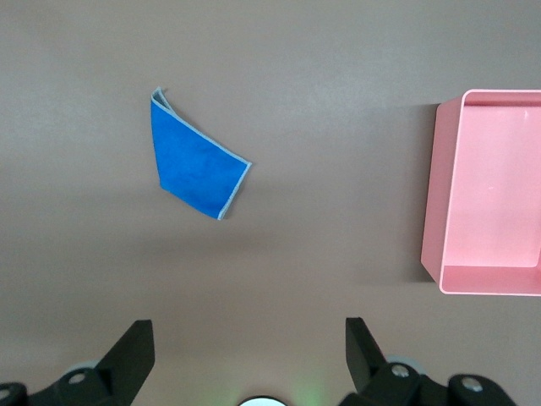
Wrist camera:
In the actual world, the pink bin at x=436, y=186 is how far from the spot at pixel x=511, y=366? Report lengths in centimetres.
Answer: approx 43cm
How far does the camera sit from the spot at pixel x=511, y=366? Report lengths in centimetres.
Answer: It's roughly 67cm from the lens.
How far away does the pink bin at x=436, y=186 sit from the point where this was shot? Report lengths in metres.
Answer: The camera is 0.56m from the pink bin at x=436, y=186.
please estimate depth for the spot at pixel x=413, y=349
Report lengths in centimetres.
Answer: Roughly 67cm from the viewpoint.
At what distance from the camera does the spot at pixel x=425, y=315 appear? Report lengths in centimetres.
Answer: 65cm, roughly.
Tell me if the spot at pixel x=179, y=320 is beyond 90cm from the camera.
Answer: no
